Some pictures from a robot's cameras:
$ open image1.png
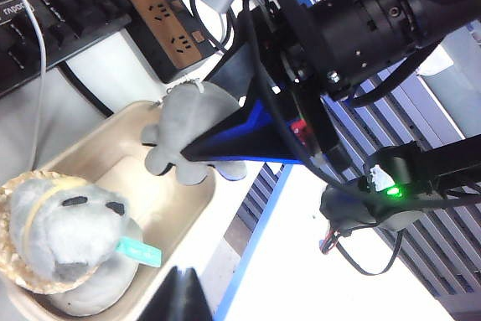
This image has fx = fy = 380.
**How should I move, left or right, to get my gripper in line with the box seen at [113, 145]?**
Left

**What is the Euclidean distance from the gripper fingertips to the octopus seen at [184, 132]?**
15.6 cm

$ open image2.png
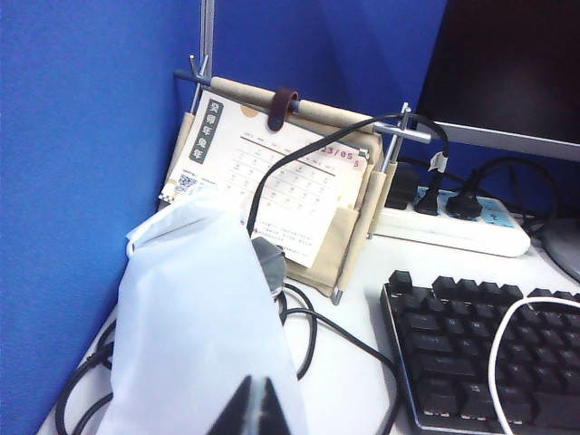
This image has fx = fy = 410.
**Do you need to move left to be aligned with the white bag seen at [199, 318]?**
Yes

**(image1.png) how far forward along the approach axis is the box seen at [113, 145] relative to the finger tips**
22.2 cm

